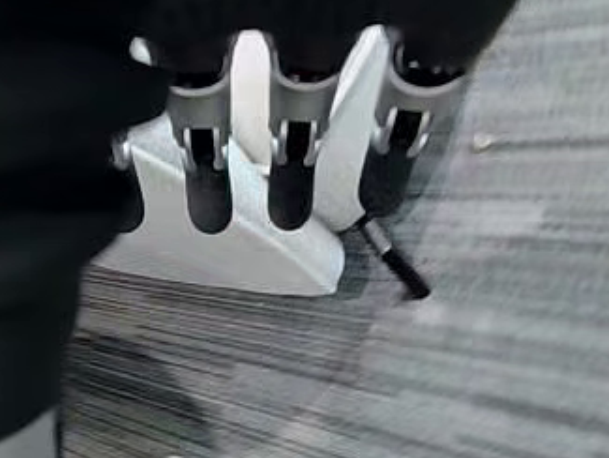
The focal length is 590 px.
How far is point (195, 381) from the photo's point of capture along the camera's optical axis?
2.589 feet

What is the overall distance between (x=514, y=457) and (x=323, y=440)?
0.652 feet

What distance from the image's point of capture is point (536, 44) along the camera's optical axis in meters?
0.76

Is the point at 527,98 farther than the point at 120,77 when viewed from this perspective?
Yes

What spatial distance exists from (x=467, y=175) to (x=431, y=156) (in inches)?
1.92

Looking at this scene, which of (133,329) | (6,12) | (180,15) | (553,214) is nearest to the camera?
(6,12)

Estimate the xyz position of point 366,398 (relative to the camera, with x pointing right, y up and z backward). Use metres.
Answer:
(0.074, -0.196, -0.688)

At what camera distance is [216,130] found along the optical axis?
0.15 metres

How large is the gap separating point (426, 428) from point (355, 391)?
88 millimetres

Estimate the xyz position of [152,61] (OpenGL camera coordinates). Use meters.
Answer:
(-0.018, 0.020, -0.074)

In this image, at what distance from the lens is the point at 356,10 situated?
0.259 ft

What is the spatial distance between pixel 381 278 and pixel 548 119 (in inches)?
9.19

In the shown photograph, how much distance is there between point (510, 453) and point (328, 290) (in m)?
0.25

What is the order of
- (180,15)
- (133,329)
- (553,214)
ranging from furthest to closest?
(133,329), (553,214), (180,15)

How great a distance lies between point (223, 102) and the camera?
0.14m

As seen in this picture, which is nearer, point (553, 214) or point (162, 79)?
point (162, 79)

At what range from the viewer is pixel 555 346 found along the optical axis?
63.9 cm

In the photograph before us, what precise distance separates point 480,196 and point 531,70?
0.15 m

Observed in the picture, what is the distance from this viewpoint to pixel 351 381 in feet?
2.30

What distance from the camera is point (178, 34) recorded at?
2.93 inches

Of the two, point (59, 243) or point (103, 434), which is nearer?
point (59, 243)

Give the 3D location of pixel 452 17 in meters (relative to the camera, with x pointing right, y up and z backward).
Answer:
(0.017, 0.025, -0.084)

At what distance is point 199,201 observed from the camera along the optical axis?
188mm
